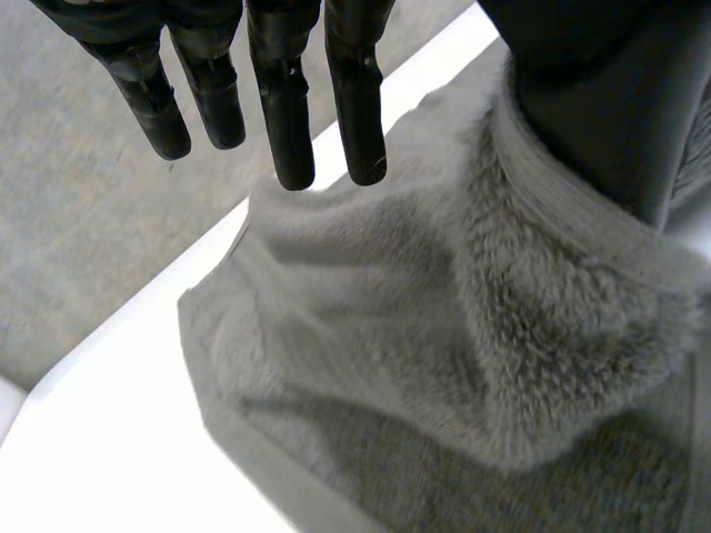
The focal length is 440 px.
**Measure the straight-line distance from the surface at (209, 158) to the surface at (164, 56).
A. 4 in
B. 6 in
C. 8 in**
B.

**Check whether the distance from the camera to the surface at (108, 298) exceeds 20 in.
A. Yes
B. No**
A.

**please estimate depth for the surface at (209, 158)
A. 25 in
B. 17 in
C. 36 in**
A.

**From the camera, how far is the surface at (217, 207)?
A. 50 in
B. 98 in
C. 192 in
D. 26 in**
D.

